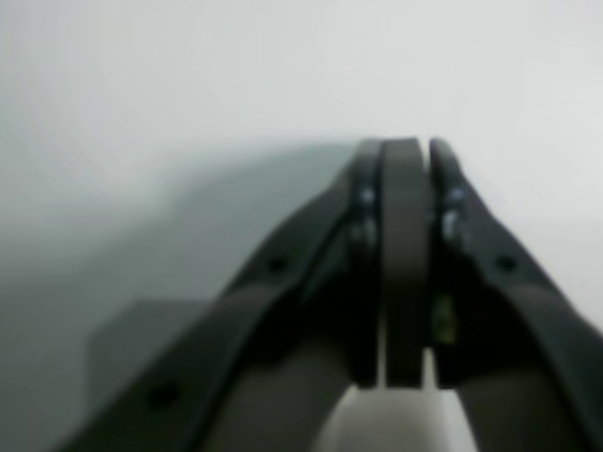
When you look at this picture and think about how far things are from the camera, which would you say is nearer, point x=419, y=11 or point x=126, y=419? point x=126, y=419
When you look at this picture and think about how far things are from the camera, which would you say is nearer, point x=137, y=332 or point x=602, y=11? point x=602, y=11
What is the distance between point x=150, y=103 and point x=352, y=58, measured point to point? 46 millimeters
